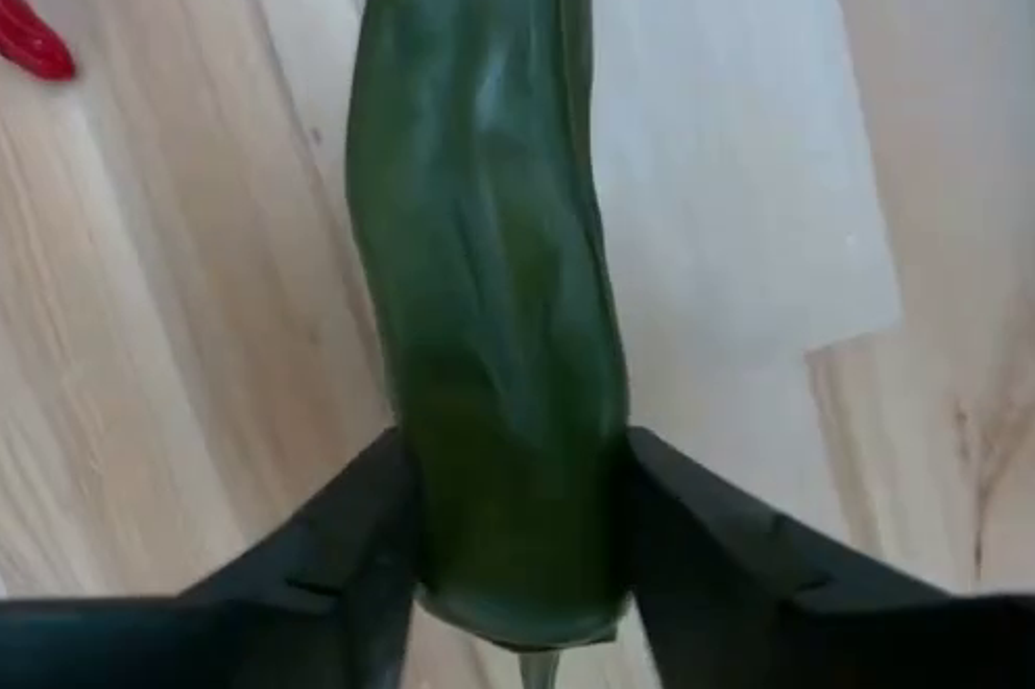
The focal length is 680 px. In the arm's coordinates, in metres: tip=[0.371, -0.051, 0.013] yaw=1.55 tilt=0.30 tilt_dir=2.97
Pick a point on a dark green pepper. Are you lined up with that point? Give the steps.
Dark green pepper: pixel (468, 155)
Going straight down, the gripper lands at: (519, 463)
Gap right in the image ≈ -0.010 m
Gap up in the image ≈ 0.045 m
Image right, in the arm's axes = (cos(yaw), sin(yaw)) = (cos(1.55), sin(1.55)) = (0.021, 1.000)
Image up, in the arm's axes = (-sin(yaw), cos(yaw)) = (-1.000, 0.021)
Move = gap right × image right + gap up × image up = -0.010 × (0.021, 1.000) + 0.045 × (-1.000, 0.021) = (-0.045, -0.009) m
Goal = tip + move = (0.371, -0.051) + (-0.045, -0.009) = (0.326, -0.060) m
Length of the move = √((-0.045)² + (-0.009)²) = 0.046 m
Lined up (within 0.02 m)? 0.046 ≥ 0.02, so no
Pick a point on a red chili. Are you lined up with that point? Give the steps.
Red chili: pixel (17, 34)
Going straight down, the gripper lands at: (519, 463)
Gap right in the image ≈ -0.081 m
Gap up in the image ≈ 0.068 m
Image right, in the arm's axes = (cos(yaw), sin(yaw)) = (cos(1.55), sin(1.55)) = (0.021, 1.000)
Image up, in the arm's axes = (-sin(yaw), cos(yaw)) = (-1.000, 0.021)
Move = gap right × image right + gap up × image up = -0.081 × (0.021, 1.000) + 0.068 × (-1.000, 0.021) = (-0.070, -0.080) m
Goal = tip + move = (0.371, -0.051) + (-0.070, -0.080) = (0.301, -0.131) m
Length of the move = √((-0.070)² + (-0.080)²) = 0.106 m
Lined up (within 0.02 m)? 0.106 ≥ 0.02, so no
